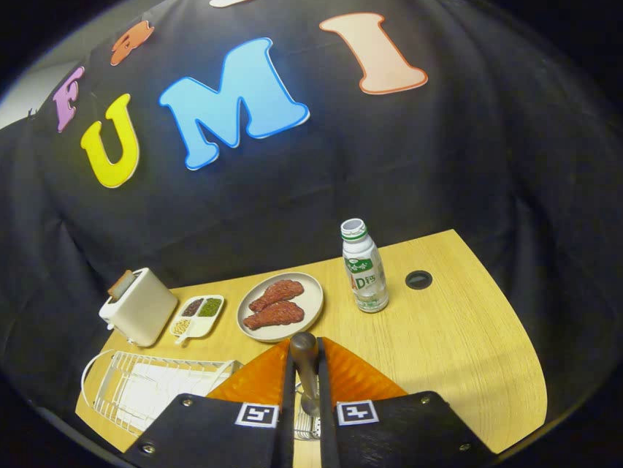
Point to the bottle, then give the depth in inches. (365, 268), 14in
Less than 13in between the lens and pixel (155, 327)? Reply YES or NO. NO
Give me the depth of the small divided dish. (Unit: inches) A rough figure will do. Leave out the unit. 21
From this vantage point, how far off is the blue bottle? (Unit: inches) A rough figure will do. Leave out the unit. blue bottle not found
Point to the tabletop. (454, 339)
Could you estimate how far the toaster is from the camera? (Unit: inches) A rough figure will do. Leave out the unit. 19
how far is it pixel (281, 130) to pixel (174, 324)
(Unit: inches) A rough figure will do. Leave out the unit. 25
